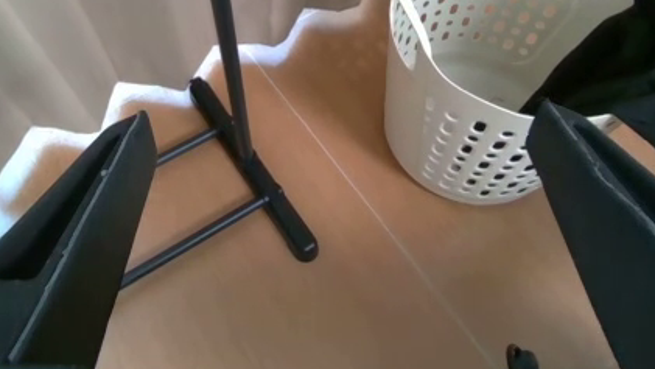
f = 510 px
1. need distance the point at (x=476, y=295) to the point at (x=36, y=172)
Report lengths in centimetres. Number only.
79.2
2. distance camera the point at (x=534, y=321)
Report lengths in centimetres. Number only.
80.9
3. Estimate the distance that separates the point at (x=372, y=137) and the point at (x=534, y=321). Report lengths in centimetres. Number only.
40.8
4. Let me know the depth of the point at (x=476, y=284). Report lengths in centimetres. Number only.
83.6
